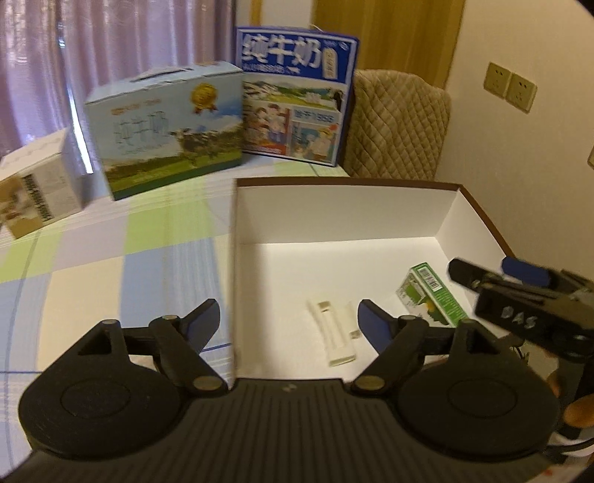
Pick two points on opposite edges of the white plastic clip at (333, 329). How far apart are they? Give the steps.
Real span ≈ 2.9 cm
Opposite edges: (321, 334), (344, 325)
Apparent span = sqrt((344 - 321)^2 + (334 - 325)^2) = 25 px
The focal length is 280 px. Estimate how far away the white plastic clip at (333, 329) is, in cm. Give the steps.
Distance from the camera = focal length * real span / apparent span = 280 * 2.9 / 25 = 32.5 cm
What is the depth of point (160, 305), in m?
0.327
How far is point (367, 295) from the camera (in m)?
0.367
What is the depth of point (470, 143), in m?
0.708
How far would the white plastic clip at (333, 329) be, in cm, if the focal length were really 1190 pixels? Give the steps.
Distance from the camera = focal length * real span / apparent span = 1190 * 2.9 / 25 = 138.0 cm
